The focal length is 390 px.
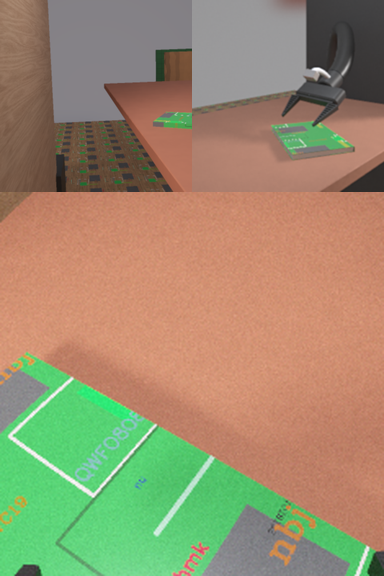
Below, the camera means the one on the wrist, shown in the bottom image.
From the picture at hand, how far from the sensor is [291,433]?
20.0 cm

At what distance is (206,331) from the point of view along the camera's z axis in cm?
24.9

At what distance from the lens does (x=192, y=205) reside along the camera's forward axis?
404mm

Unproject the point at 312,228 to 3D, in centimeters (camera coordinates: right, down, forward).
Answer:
(13.2, -17.5, 40.3)

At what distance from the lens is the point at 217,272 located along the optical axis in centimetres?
30.4

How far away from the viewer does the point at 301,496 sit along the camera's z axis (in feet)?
0.571

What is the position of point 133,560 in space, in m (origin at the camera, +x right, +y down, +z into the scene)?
(-0.022, 0.064, 0.133)

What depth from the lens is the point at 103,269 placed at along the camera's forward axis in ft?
0.961

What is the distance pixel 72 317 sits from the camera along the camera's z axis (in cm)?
24.9

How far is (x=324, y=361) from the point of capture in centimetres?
24.4

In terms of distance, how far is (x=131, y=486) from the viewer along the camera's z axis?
0.505ft

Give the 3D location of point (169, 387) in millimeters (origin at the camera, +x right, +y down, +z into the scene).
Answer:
(-12, 2, 213)
